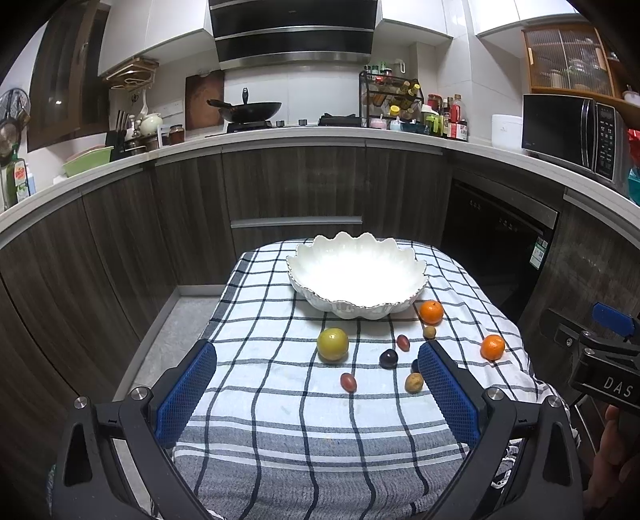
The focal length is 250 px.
> Taking depth into account, what's the distance between the spot at pixel (312, 397) and the spot at pixel (413, 280)?
A: 31 cm
B: 72 cm
C: 47 cm
A: 31 cm
> The spot at pixel (228, 234) nearer to the lens than the spot at pixel (359, 261)?
A: Yes
B: No
B: No
> what depth is the spot at pixel (312, 397) at
A: 43 cm
B: 30 cm
C: 14 cm
D: 20 cm
B: 30 cm
> What's the difference between how far the spot at pixel (291, 109) is and how far the spot at pixel (422, 173) is from the camera?
A: 30 cm
B: 15 cm
C: 58 cm
A: 30 cm
> Looking at this photo, what's the depth of the spot at pixel (128, 143)?
A: 48 cm
B: 105 cm
B: 105 cm
> Tell me the distance from the viewpoint to the spot at pixel (413, 280).
A: 79 cm
B: 48 cm
B: 48 cm
> Kindly provide the distance between the spot at pixel (228, 234) and the spot at pixel (128, 143).
A: 102 cm
B: 49 cm
A: 102 cm
